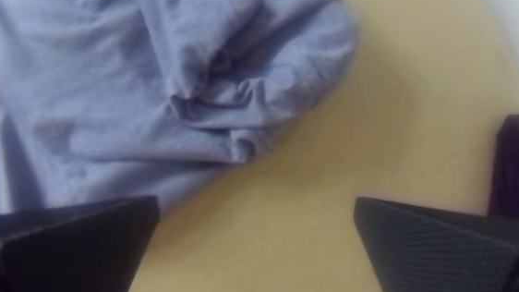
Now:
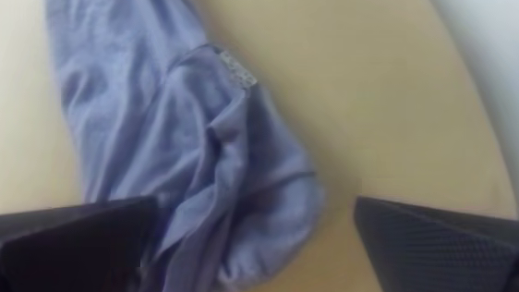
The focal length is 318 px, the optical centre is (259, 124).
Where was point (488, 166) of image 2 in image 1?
[488, 36]
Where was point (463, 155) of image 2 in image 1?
[464, 23]
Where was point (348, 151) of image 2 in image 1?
[364, 8]
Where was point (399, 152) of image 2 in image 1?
[408, 12]
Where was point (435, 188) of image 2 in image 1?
[447, 47]
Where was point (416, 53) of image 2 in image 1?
out of view
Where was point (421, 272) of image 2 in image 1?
on the gripper
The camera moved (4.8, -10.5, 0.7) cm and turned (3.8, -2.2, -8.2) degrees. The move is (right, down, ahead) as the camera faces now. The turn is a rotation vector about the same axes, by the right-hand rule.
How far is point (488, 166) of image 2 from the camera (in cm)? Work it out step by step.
In image 1: (488, 36)
Lens distortion: too large to triangulate
Estimated depth ≈ 32.5 cm
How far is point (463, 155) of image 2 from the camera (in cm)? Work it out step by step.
In image 1: (464, 23)
Lens distortion: too large to triangulate
Estimated depth ≈ 31.9 cm
